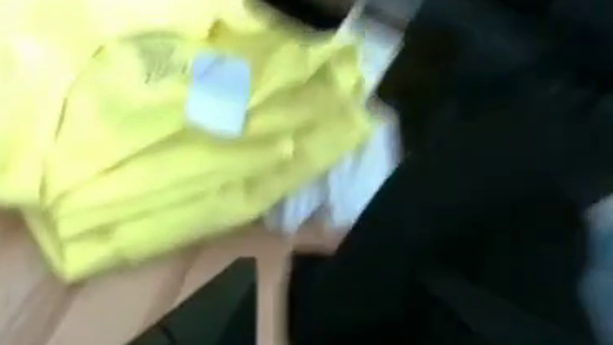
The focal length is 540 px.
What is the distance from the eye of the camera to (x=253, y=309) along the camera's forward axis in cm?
9.1

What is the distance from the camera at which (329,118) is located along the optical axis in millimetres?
324

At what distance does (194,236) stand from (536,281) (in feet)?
0.76

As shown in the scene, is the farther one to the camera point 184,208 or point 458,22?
point 184,208

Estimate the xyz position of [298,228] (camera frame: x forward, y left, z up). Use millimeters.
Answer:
(360, 6, -38)

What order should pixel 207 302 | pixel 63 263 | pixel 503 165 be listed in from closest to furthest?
pixel 207 302 → pixel 503 165 → pixel 63 263

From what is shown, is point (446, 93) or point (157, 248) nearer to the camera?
point (446, 93)

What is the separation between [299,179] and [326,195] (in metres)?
0.02

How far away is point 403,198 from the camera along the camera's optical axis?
117 mm

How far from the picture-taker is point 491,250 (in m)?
0.12

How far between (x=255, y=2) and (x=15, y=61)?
18.7cm

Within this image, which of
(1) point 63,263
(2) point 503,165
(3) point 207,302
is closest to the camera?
(3) point 207,302

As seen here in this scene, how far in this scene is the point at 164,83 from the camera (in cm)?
30.9

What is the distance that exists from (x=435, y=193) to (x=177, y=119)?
209mm

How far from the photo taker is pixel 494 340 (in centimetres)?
7.0

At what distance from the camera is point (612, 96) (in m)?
0.14

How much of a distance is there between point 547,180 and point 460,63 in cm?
3.5

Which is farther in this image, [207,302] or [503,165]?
[503,165]

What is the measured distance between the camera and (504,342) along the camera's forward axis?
69 millimetres

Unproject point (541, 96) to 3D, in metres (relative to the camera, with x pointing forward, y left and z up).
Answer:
(0.131, -0.056, 0.018)

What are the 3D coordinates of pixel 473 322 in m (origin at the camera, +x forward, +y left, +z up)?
(0.076, -0.023, -0.021)

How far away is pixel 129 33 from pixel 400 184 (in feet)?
0.85

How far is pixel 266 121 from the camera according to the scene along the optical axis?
313mm
